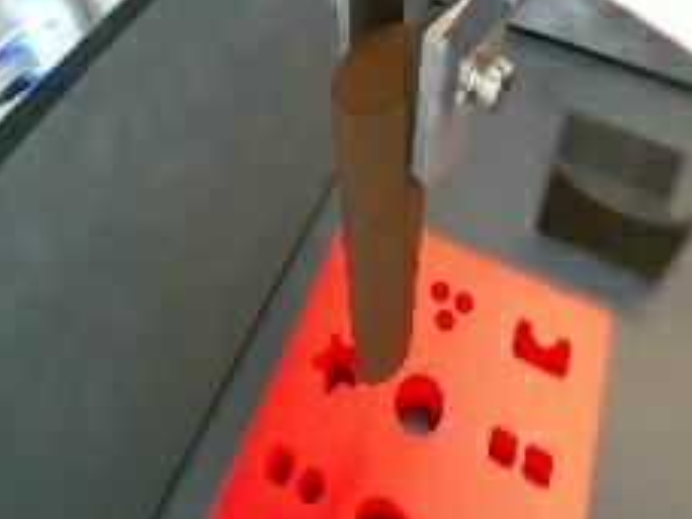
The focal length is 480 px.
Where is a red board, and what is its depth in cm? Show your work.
Pixel: (329, 493)
Edge pixels: (266, 403), (594, 447)
Apparent size = sqrt((594 - 266)^2 + (447 - 403)^2) = 331 px
Real size ≈ 23.6 cm
Depth = focal length * real size / apparent size = 480 * 23.6 / 331 = 34.2 cm
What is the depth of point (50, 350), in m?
0.33
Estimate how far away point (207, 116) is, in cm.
42.3
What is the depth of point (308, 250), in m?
0.47
